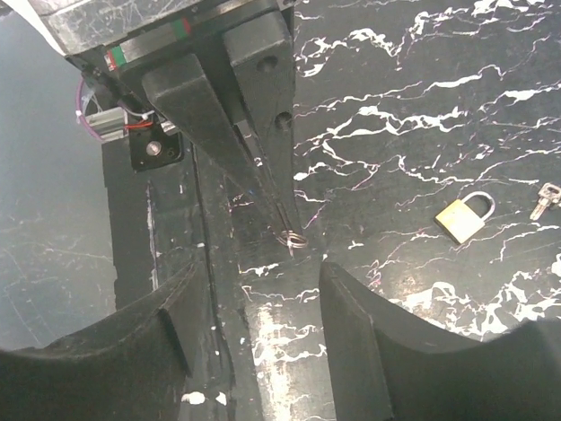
**Question:** In relation to the small brass padlock, is the key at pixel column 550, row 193 right or left in the image?
(1) left
(2) right
**Answer:** (2) right

**Question:** Is the measured width of the small brass padlock above 60 millimeters?
(1) No
(2) Yes
**Answer:** (1) No

